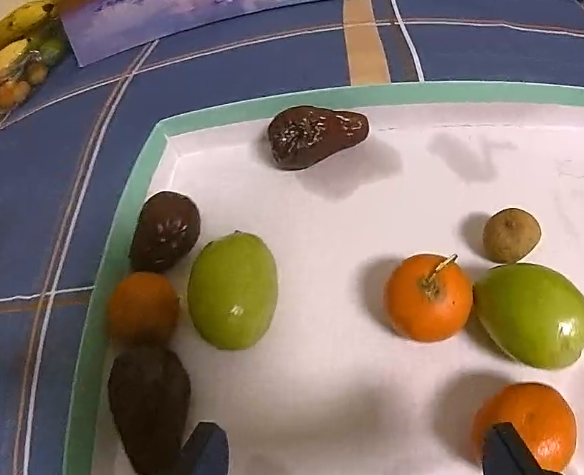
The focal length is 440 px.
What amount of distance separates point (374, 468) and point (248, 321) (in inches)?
3.03

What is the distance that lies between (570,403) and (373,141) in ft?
0.578

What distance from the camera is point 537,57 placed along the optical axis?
279 mm

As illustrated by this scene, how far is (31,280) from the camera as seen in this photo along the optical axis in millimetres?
261

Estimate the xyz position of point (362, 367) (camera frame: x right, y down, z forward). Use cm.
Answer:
(2.9, 5.4, 17.7)

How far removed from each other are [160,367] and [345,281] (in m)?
0.091

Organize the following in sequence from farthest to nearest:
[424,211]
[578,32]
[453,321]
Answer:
1. [578,32]
2. [424,211]
3. [453,321]

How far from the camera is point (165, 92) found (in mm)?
339

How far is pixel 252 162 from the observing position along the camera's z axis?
10.37 inches

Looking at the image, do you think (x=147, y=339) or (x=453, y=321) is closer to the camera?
(x=453, y=321)

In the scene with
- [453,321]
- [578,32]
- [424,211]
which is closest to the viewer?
[453,321]

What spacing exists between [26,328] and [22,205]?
4.75 inches

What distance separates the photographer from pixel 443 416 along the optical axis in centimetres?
15.6

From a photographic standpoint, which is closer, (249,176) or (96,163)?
(249,176)

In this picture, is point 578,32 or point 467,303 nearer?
point 467,303

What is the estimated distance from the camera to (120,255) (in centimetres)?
22.0

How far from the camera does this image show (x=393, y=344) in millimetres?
179

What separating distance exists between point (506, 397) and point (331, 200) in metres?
0.136

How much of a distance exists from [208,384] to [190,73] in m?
0.263

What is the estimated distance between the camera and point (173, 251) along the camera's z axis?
0.710 ft

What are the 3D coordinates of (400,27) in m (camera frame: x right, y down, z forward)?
(0.081, -0.174, 0.323)

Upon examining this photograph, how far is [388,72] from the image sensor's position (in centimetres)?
28.2

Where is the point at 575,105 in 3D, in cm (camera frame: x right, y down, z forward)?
(16.7, -8.9, 22.0)
